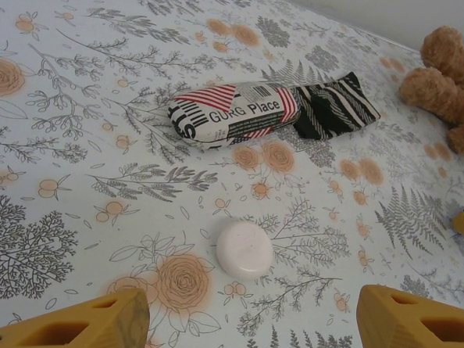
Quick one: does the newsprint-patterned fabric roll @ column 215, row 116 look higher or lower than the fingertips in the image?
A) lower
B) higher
B) higher
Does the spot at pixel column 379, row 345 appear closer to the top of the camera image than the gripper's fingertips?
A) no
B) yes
A) no
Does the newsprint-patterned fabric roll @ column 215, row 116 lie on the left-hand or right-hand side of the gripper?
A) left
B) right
A) left
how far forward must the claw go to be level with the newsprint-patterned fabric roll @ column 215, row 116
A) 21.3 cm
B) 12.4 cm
A) 21.3 cm
